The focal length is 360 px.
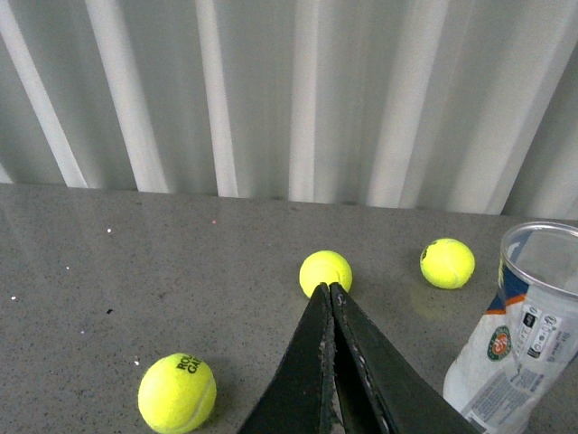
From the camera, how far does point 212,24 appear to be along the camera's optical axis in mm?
496

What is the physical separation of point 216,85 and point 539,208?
0.611 metres

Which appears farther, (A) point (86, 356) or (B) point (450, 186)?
(B) point (450, 186)

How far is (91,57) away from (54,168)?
24.5 cm

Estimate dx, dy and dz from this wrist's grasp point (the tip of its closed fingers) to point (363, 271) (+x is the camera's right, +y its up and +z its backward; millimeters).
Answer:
(100, -50, -420)

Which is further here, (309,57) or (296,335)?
(309,57)

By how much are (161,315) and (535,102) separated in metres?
0.606

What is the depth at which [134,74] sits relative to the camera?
54.8 centimetres

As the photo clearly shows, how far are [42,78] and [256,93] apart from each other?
12.83 inches

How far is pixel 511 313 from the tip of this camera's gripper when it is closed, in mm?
208

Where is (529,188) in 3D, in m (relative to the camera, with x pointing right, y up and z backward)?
(0.439, 0.062, -0.651)

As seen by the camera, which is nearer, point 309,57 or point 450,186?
point 309,57

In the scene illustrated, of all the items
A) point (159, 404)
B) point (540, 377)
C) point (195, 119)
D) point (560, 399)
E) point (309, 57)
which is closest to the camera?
point (540, 377)

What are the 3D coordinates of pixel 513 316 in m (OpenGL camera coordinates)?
(0.153, -0.064, -0.244)

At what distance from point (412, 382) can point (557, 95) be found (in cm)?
66.9

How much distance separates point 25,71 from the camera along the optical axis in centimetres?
54.4

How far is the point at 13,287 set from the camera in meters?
0.467

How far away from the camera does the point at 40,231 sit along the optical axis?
1.863ft

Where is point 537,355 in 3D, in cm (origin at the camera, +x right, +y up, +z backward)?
(16.4, -8.8, -23.5)

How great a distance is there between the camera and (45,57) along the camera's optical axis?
21.16 inches

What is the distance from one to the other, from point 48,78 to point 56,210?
215 millimetres

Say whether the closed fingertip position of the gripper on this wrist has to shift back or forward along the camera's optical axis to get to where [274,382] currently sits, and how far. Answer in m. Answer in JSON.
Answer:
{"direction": "back", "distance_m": 0.037}

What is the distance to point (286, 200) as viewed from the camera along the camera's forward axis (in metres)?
0.687

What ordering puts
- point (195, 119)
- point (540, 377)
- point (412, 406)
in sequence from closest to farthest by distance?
point (412, 406) < point (540, 377) < point (195, 119)

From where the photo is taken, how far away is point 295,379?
0.065m

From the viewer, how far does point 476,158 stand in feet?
1.995

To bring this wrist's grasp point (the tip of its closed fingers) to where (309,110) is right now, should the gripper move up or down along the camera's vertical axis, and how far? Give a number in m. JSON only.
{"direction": "up", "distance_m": 0.199}
